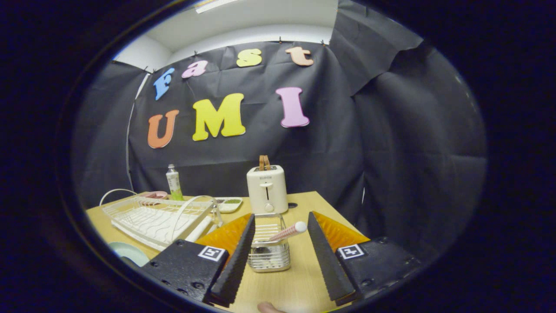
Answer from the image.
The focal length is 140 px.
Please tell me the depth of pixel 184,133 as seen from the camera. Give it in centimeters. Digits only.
71.1

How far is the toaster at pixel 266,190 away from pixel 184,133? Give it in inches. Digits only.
28.3

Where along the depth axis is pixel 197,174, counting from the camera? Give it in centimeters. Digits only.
71.3

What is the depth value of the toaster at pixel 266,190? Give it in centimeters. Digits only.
39.4

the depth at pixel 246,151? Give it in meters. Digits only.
0.746

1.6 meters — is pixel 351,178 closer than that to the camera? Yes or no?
Yes

